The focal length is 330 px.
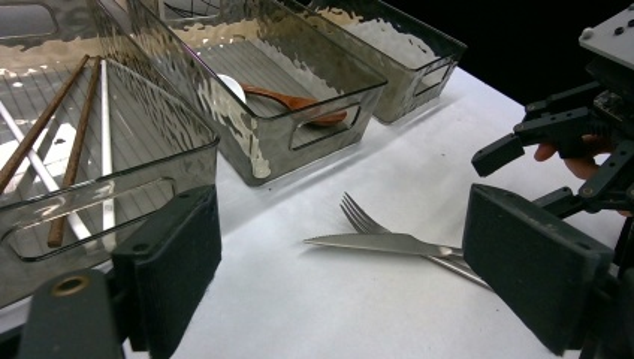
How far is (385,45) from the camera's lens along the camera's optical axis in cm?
51.8

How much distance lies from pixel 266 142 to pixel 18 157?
18.2 centimetres

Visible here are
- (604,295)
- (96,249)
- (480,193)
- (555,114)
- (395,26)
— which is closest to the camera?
(604,295)

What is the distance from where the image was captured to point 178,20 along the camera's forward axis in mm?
400

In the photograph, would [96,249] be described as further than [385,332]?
No

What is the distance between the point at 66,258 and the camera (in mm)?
188

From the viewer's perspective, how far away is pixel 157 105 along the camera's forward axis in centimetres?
27.9

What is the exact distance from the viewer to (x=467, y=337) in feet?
0.78

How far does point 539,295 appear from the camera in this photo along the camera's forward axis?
0.07m

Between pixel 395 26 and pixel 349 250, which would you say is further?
pixel 395 26

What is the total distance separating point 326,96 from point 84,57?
0.873 ft

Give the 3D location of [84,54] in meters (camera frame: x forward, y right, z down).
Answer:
(0.349, -0.252, -0.136)

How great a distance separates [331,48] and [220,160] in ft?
0.57

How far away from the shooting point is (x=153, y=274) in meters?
0.06

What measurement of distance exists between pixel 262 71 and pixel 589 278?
411 mm

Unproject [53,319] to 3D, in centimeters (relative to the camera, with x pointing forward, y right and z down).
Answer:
(5.2, -4.2, 2.2)

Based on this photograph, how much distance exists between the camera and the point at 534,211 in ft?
0.26

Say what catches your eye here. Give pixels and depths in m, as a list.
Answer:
- knife [374, 243]: 0.264 m
